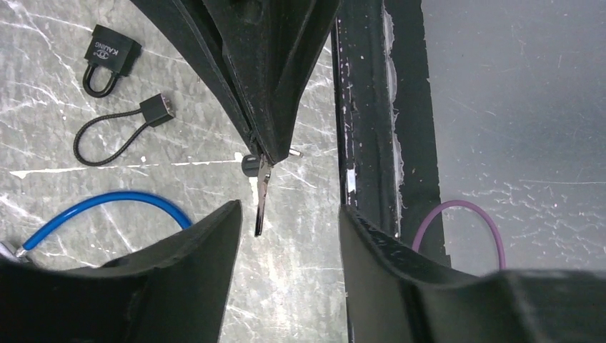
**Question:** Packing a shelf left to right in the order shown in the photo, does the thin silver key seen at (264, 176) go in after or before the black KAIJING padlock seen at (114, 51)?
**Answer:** after

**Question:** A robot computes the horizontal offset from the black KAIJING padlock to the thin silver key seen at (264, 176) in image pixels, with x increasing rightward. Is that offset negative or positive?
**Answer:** positive

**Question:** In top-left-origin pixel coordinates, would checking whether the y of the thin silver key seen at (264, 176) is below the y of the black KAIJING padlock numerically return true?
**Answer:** no

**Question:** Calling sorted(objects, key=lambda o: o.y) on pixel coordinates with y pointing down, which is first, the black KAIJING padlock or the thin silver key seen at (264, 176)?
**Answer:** the black KAIJING padlock

